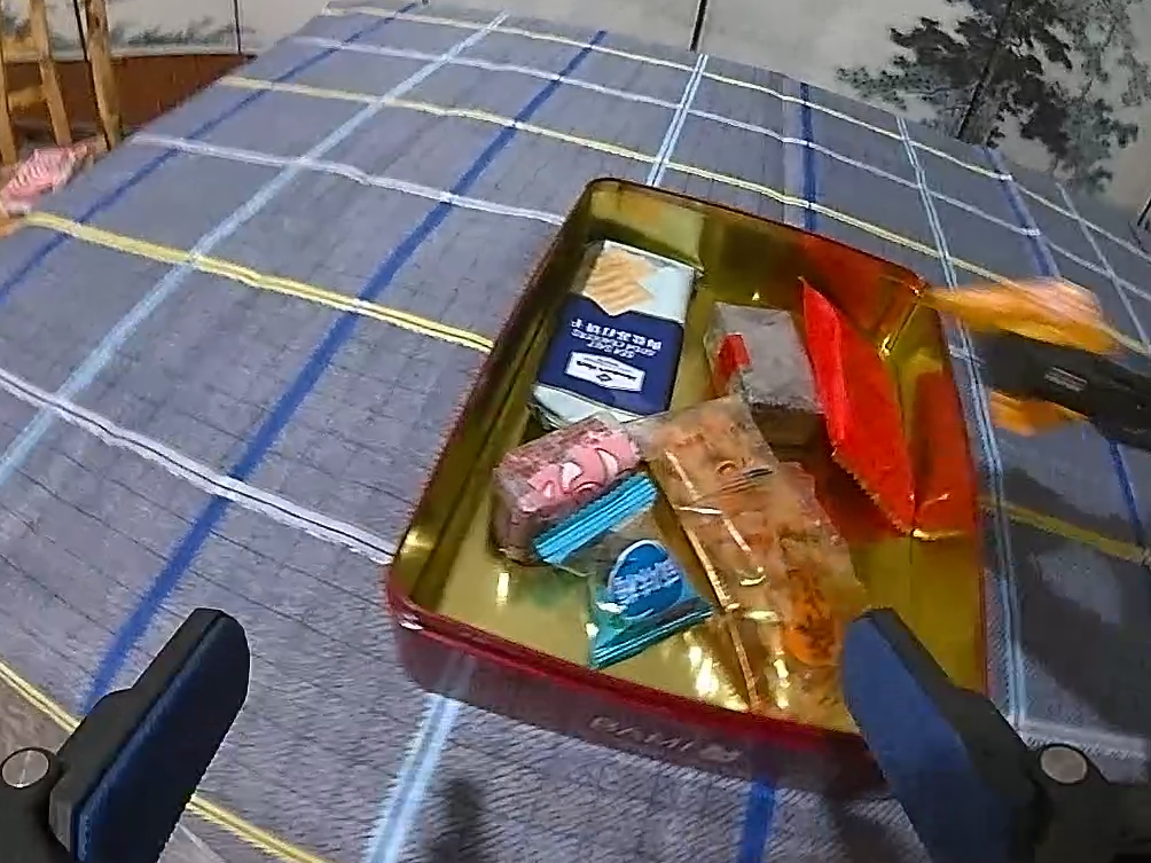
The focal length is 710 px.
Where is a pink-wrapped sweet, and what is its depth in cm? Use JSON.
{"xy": [547, 478], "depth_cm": 22.0}
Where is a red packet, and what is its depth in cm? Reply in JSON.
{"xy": [859, 405], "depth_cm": 26.0}
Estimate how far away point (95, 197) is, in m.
0.365
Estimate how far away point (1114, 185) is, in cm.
97.7
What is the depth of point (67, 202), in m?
0.360
